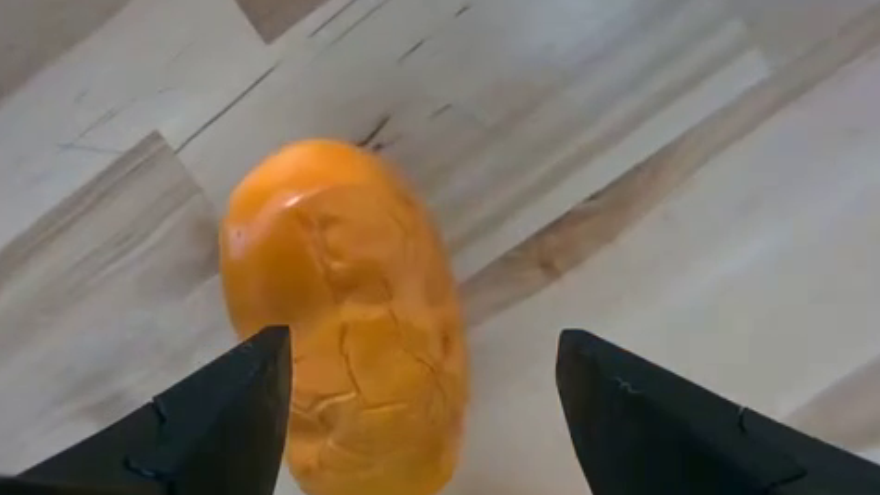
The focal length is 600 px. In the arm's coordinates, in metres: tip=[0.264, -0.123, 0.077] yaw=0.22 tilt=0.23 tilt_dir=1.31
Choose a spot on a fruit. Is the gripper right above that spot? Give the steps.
Fruit: pixel (332, 253)
Spot straight below the gripper: (404, 333)
Error right in the image ≈ -0.015 m
Error up in the image ≈ 0.018 m
Image right, in the arm's axes = (cos(yaw), sin(yaw)) = (cos(0.22), sin(0.22)) = (0.976, 0.218)
Image up, in the arm's axes = (-sin(yaw), cos(yaw)) = (-0.218, 0.976)
Move = error right * image right + error up * image up = -0.015 * (0.976, 0.218) + 0.018 * (-0.218, 0.976) = (-0.019, 0.014) m
New position = tip + move = (0.264, -0.123) + (-0.019, 0.014) = (0.245, -0.109) m
Length of the move = sqrt((-0.019)^2 + 0.014^2) = 0.024 m
Lined up (within 0.02 m)? 0.024 >= 0.02, so no
